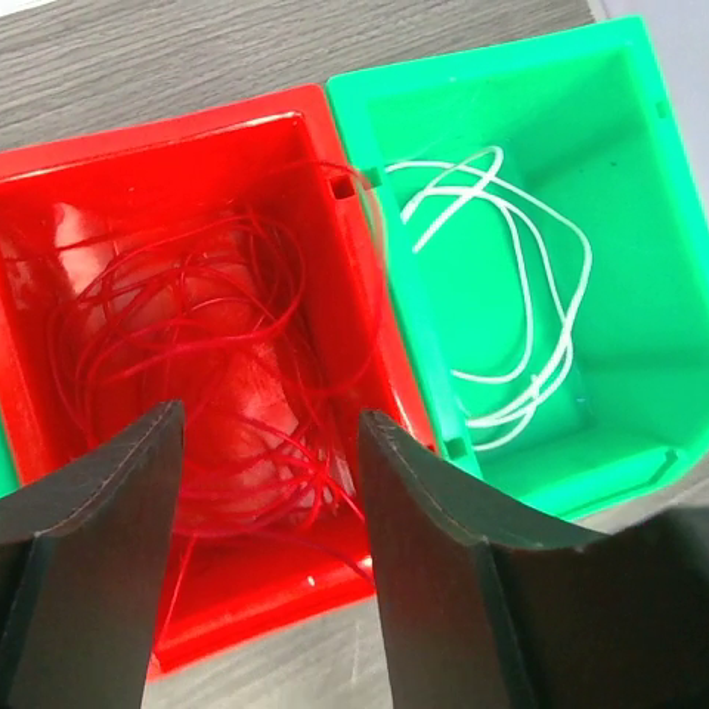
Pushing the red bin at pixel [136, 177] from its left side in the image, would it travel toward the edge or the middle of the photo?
the middle

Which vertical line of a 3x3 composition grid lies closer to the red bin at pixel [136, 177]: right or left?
left

